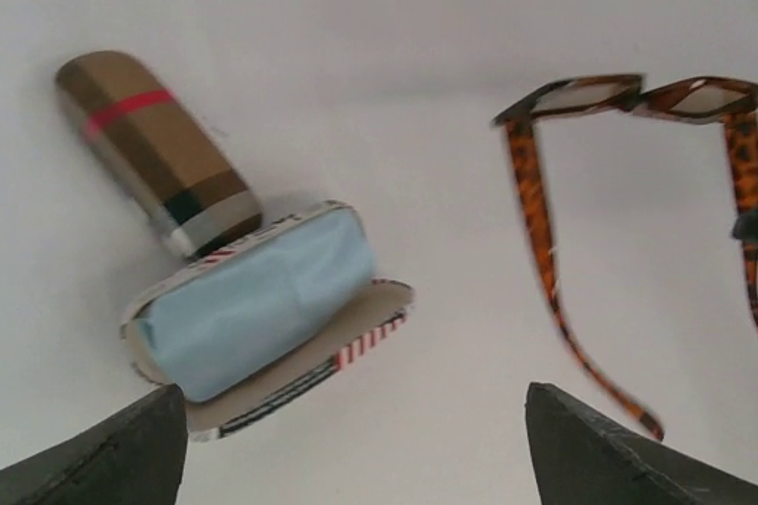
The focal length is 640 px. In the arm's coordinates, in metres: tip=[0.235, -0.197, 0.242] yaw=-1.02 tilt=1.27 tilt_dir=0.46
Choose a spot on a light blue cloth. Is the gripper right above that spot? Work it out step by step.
Light blue cloth: at (224, 325)
Where the gripper would land: (244, 502)
Error right in the picture ≈ -0.021 m
Error up in the picture ≈ 0.095 m
Picture right, in the arm's axes = (cos(yaw), sin(yaw)) = (cos(-1.02), sin(-1.02)) = (0.523, -0.852)
Picture up, in the arm's axes = (-sin(yaw), cos(yaw)) = (0.852, 0.523)
Move = error right × picture right + error up × picture up = -0.021 × (0.523, -0.852) + 0.095 × (0.852, 0.523) = (0.070, 0.068) m
New position = tip + move = (0.235, -0.197) + (0.070, 0.068) = (0.305, -0.129) m
Distance to move = √(0.070² + 0.068²) = 0.098 m
Lined up (within 0.02 m)? 0.098 ≥ 0.02, so no
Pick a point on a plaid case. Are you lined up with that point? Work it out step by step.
Plaid case: at (159, 153)
Where the gripper would land: (244, 502)
Error right in the picture ≈ -0.067 m
Error up in the picture ≈ 0.193 m
Picture right, in the arm's axes = (cos(yaw), sin(yaw)) = (cos(-1.02), sin(-1.02)) = (0.523, -0.852)
Picture up, in the arm's axes = (-sin(yaw), cos(yaw)) = (0.852, 0.523)
Move = error right × picture right + error up × picture up = -0.067 × (0.523, -0.852) + 0.193 × (0.852, 0.523) = (0.129, 0.158) m
New position = tip + move = (0.235, -0.197) + (0.129, 0.158) = (0.364, -0.039) m
Distance to move = √(0.129² + 0.158²) = 0.204 m
Lined up (within 0.02 m)? 0.204 ≥ 0.02, so no
